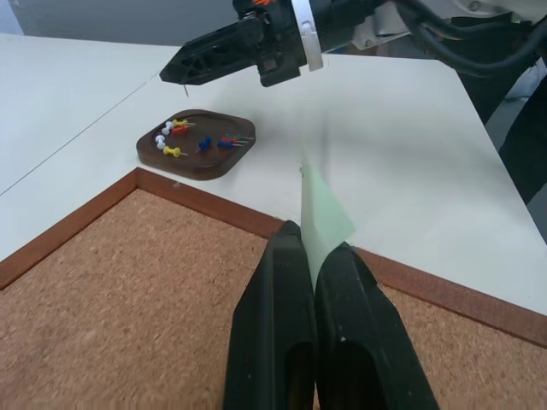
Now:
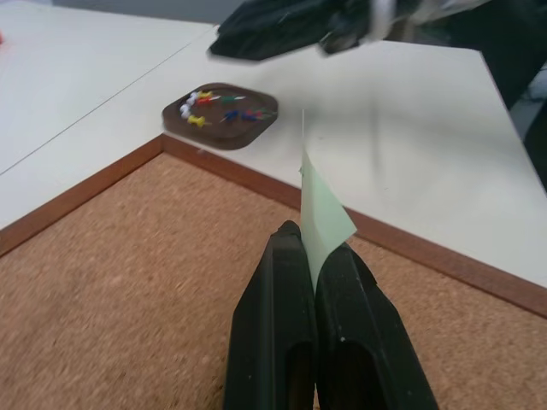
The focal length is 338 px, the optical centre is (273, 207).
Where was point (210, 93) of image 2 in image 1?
[185, 121]
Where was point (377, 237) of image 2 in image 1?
hidden
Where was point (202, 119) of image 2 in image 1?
[178, 149]
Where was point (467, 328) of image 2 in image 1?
[457, 362]
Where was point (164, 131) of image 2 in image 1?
[139, 164]
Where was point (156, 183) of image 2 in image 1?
[131, 222]
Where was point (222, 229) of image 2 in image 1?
[201, 269]
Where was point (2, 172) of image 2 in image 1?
out of view
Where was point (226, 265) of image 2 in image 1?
[206, 310]
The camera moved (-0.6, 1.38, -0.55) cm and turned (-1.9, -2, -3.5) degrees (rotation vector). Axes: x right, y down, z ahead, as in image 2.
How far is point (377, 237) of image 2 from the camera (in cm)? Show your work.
Same point in image 1: hidden, so can't triangulate
Depth ~ 19.2 cm
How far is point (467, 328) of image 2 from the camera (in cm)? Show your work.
Same point in image 1: (457, 362)
Lens distortion: small
With the camera's turn undone = (457, 362) rotated by (1.9, 2, 3.5) degrees = (460, 363)
Parallax in y = 363 - 328 = 35 px
Pixels from centre = 363 - 207 = 156 px
Depth = (focal length * move down - pixels from centre * move ahead) / parallax = (338 * 1.38 - 156 * (-0.55)) / 35 = (466.44 - (-85.8)) / 35 = 552.24 / 35 = 15.8 cm
